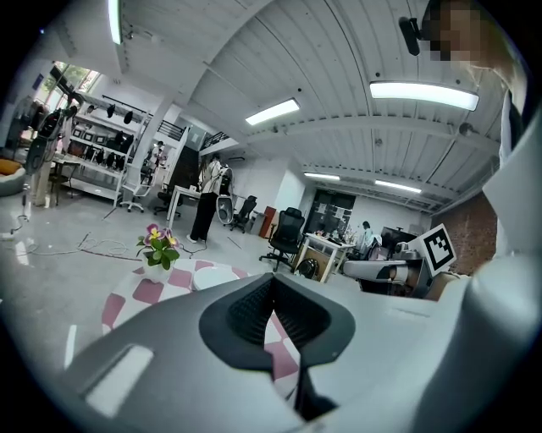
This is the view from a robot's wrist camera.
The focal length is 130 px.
Input: the depth at the surface at <333, 260>?
(A) 6 ft
(B) 2 ft
(C) 3 ft
Output: A
Input: Say the depth of the surface at <244, 125>.
(A) 5 ft
(B) 10 ft
(C) 14 ft
(D) 7 ft
Output: B
Input: What is the depth value of the surface at <273, 194>?
(A) 6 ft
(B) 14 ft
(C) 3 ft
(D) 1 ft
Output: B
